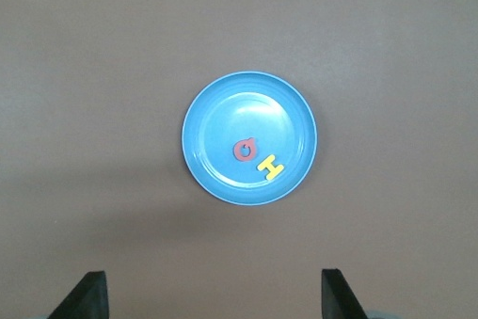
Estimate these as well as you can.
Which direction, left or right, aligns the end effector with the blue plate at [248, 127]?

right

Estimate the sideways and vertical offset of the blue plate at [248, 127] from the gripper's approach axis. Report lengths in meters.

right: 0.029 meters, up: 0.037 meters

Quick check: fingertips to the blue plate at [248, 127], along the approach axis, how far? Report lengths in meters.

0.391 meters

